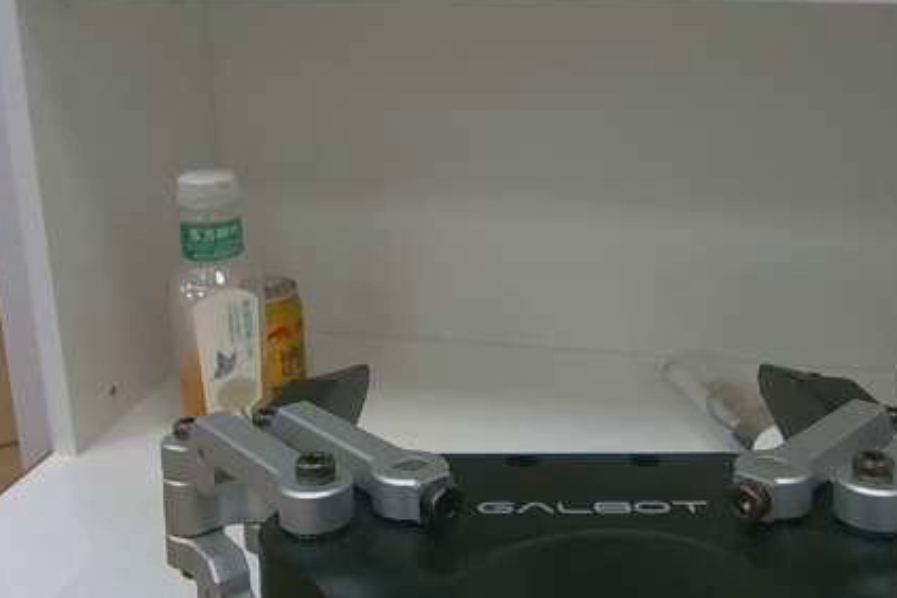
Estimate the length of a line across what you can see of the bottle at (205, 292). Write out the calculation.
Real size ≈ 5.8 cm
Edge pixels: (172, 292), (259, 292)
Size in the image = 259 − 172 = 87 px
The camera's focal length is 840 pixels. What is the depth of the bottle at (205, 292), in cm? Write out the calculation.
Distance from the camera = focal length × real size / size in the image = 840 × 5.8 / 87 = 56.0 cm
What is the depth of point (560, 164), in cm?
73.9
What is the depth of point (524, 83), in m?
0.726
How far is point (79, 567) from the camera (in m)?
0.481
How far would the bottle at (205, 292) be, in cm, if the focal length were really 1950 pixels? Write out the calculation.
Distance from the camera = focal length × real size / size in the image = 1950 × 5.8 / 87 = 130.0 cm
